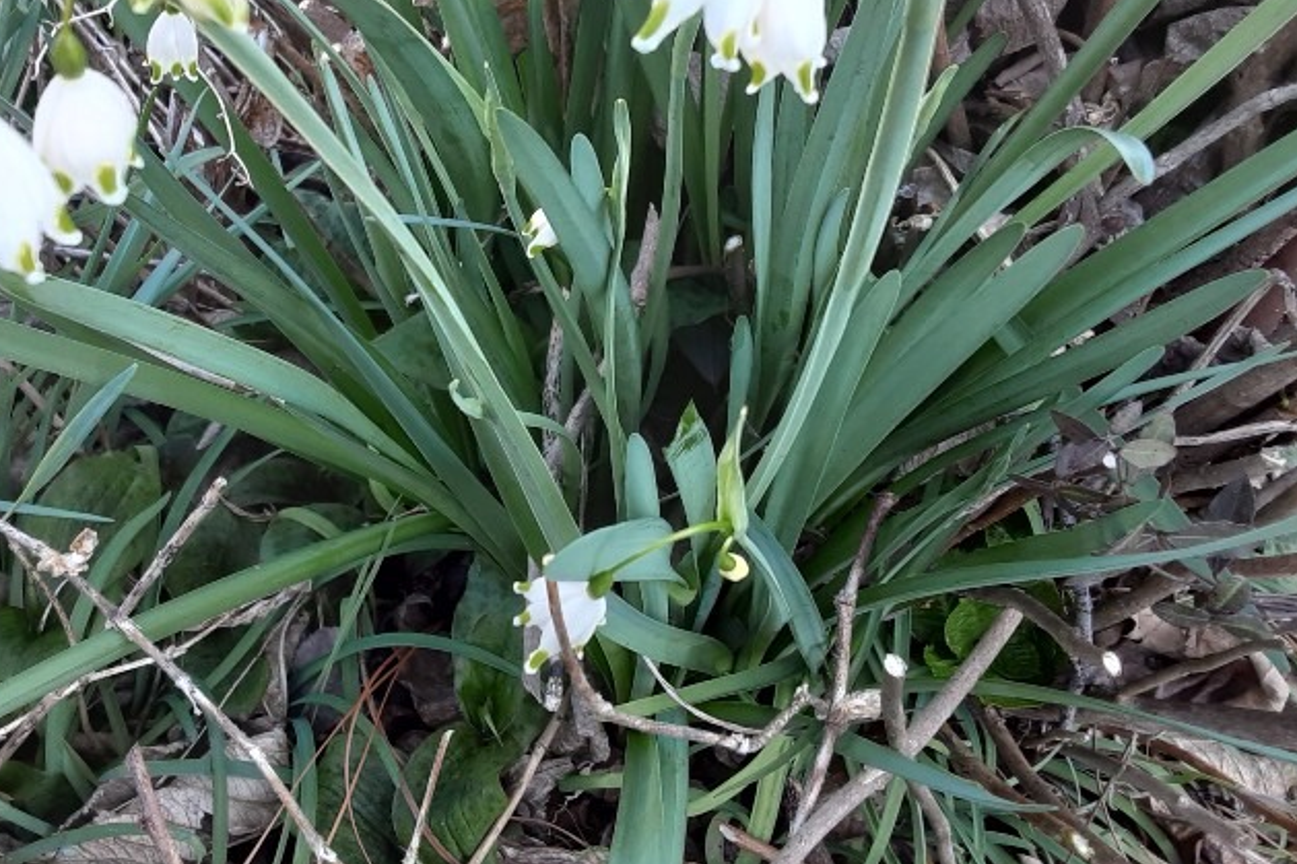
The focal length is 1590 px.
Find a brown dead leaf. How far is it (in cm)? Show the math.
Pixel: (178, 815)
Edges: (42, 862), (285, 759)
Apparent span = sqrt((285 - 42)**2 + (862 - 759)**2) = 264 px
Physical span ~ 5.1 cm
Depth = focal length * physical span / apparent span = 1590 * 5.1 / 264 = 30.7 cm
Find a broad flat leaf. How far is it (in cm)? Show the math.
Pixel: (495, 638)
Edges: (483, 555), (493, 737)
Apparent span = sqrt((493 - 483)**2 + (737 - 555)**2) = 182 px
Physical span ~ 3.5 cm
Depth = focal length * physical span / apparent span = 1590 * 3.5 / 182 = 30.6 cm
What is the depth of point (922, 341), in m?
0.27
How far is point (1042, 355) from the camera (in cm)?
28.6
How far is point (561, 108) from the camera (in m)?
0.35
